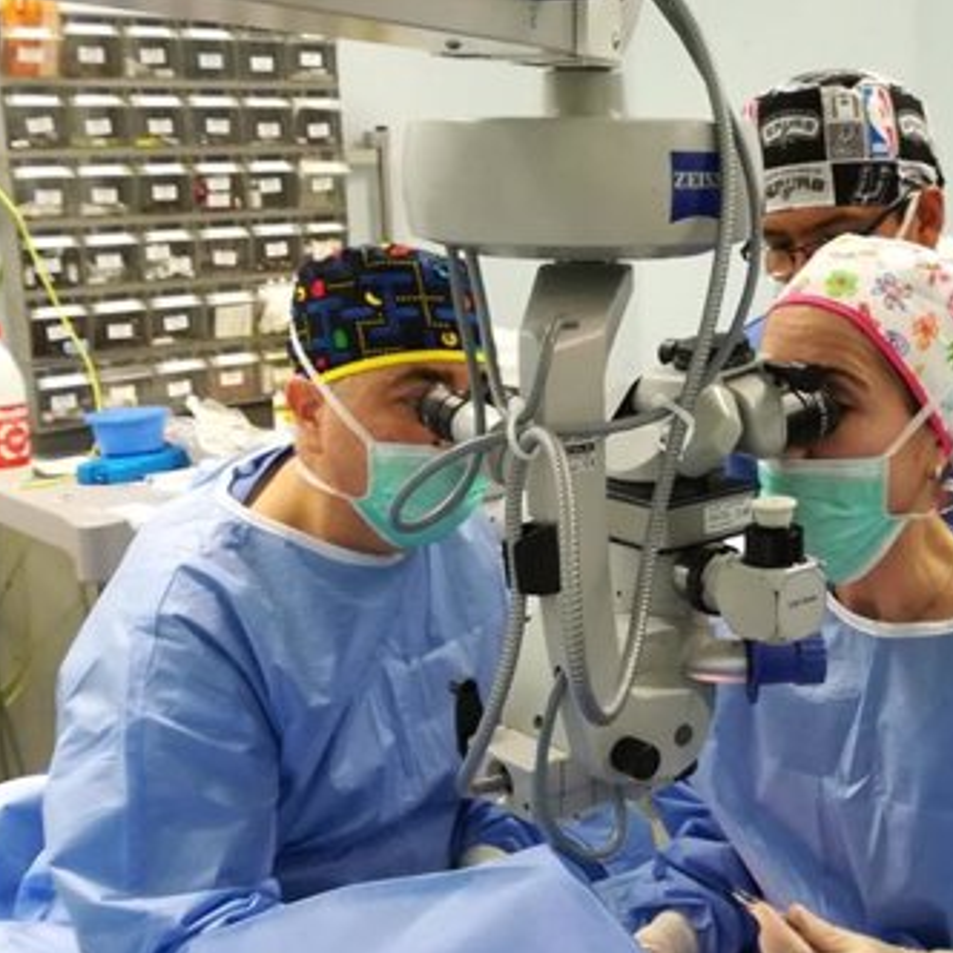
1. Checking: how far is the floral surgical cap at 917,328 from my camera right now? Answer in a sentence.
Along the camera's viewing axis, the floral surgical cap at 917,328 is 1.39 m out.
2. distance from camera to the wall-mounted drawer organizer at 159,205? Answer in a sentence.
In this image, the depth of the wall-mounted drawer organizer at 159,205 is roughly 2.47 m.
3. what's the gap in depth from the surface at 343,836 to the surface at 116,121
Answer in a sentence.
The depth of the surface at 116,121 exceeds that of the surface at 343,836 by 0.91 m.
